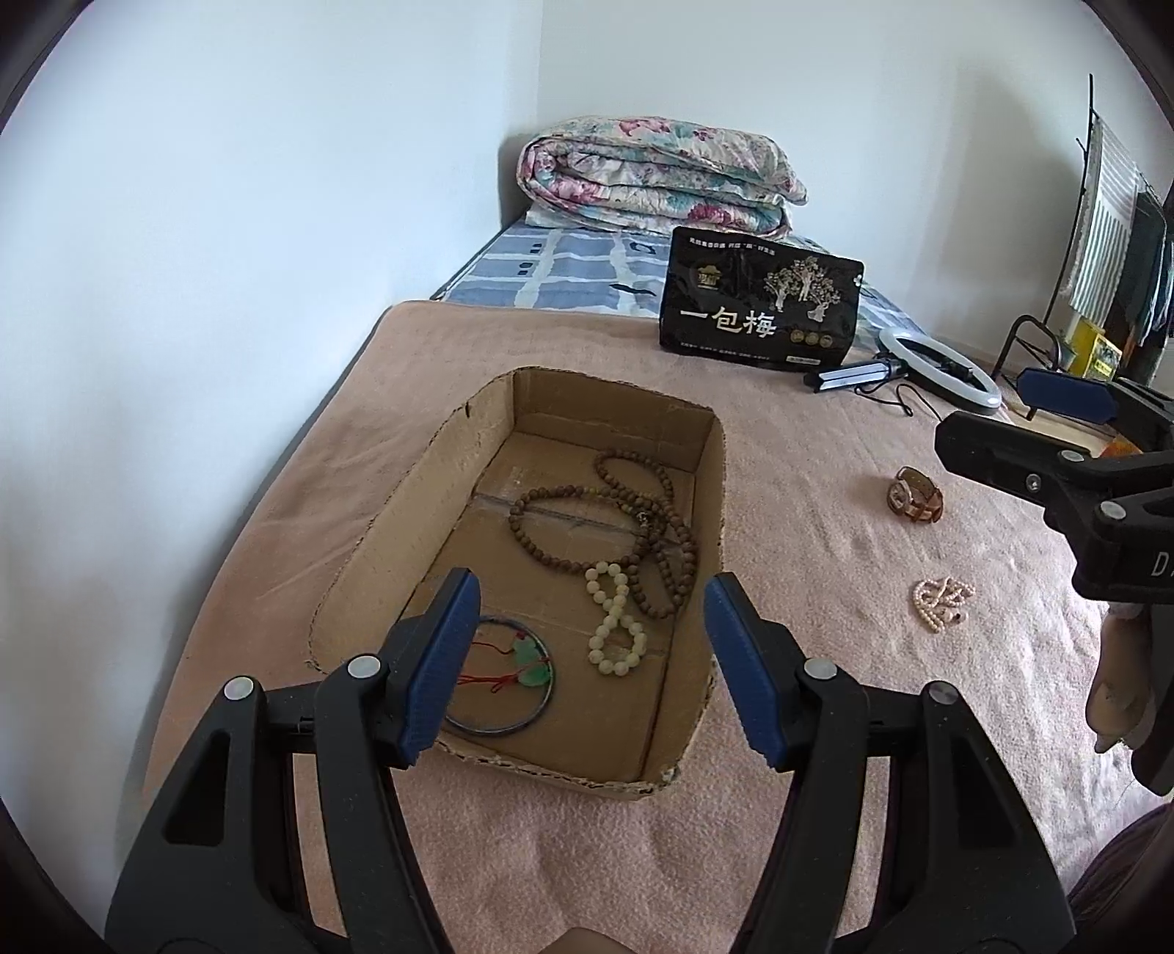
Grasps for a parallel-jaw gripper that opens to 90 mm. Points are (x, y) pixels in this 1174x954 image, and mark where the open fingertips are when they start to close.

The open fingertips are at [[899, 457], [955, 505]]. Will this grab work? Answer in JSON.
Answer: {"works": false, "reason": "misses"}

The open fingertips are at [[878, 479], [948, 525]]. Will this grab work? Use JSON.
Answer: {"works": true}

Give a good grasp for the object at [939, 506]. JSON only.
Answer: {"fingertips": [[884, 474], [947, 525]]}

